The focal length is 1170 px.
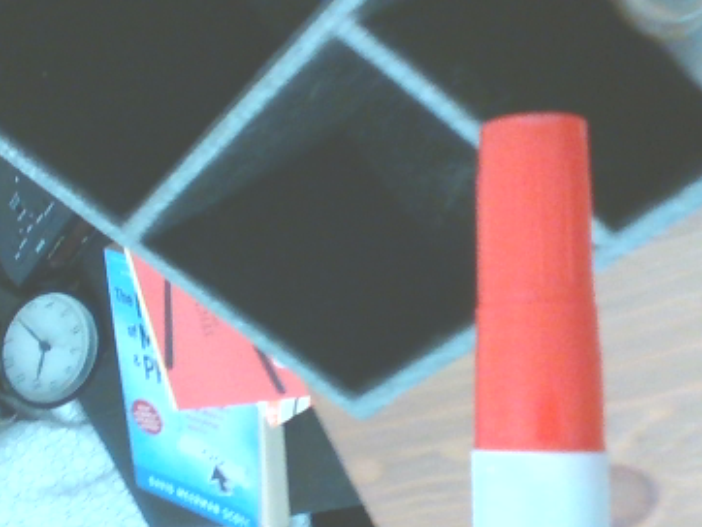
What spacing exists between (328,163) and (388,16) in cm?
10.8

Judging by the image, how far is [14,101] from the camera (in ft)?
0.944

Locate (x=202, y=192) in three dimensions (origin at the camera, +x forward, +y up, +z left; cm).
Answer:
(27.9, 1.7, 3.5)

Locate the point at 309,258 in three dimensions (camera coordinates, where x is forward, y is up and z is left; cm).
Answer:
(31.3, 0.1, 1.1)

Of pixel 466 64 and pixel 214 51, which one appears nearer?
pixel 466 64

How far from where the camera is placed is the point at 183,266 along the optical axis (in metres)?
0.285

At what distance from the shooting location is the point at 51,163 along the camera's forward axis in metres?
0.284

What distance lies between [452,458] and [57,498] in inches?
29.13

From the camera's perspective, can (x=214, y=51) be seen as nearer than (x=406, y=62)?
No

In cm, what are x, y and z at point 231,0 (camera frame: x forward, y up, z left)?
(35.7, 7.9, 3.6)

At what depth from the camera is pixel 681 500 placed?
1.125ft

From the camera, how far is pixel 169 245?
0.286m

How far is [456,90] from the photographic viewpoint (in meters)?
0.229

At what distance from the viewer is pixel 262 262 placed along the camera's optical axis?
0.989 ft

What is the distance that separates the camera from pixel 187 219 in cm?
29.3

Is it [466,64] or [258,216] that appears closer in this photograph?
[466,64]

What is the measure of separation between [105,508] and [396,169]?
2.499 ft

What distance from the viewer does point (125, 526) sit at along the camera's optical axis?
3.362 ft

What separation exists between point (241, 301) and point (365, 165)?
0.073 m

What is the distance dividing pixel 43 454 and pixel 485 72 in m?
0.871

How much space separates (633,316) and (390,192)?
7.6 centimetres
